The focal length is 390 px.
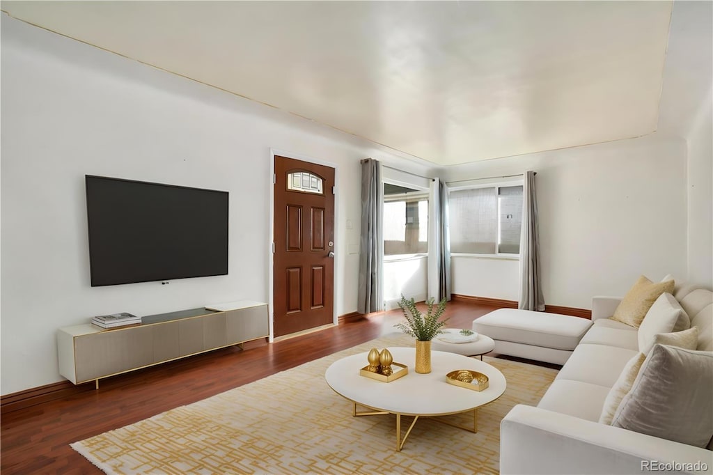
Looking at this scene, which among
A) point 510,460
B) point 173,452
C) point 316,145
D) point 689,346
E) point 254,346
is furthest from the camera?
point 316,145

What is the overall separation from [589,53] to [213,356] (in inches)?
163

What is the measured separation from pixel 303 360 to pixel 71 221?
2343 millimetres

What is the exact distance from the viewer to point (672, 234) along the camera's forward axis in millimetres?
5270

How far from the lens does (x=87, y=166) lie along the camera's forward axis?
3160 mm

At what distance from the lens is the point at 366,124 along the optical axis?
4496 mm

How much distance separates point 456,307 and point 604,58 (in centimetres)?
473

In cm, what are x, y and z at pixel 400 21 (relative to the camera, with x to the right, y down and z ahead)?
(27, -130, 234)

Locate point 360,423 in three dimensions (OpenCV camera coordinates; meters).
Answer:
(0.02, 1.21, 2.51)

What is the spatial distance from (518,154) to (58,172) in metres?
5.92

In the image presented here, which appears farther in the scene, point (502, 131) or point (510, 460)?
point (502, 131)

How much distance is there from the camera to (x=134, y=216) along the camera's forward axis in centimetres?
339

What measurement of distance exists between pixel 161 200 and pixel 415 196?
15.3ft

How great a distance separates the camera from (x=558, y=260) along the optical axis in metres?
6.24

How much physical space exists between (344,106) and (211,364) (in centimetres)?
283

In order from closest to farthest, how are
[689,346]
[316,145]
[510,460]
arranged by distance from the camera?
[510,460] → [689,346] → [316,145]

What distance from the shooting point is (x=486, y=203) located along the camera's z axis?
710 centimetres

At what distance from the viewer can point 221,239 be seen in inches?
162

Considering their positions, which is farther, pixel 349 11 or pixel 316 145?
pixel 316 145

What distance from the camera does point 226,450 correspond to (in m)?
2.20

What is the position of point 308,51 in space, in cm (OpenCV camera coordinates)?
(-34, -131, 275)

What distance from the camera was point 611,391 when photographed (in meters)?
1.61

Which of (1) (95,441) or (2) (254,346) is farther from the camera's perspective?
(2) (254,346)
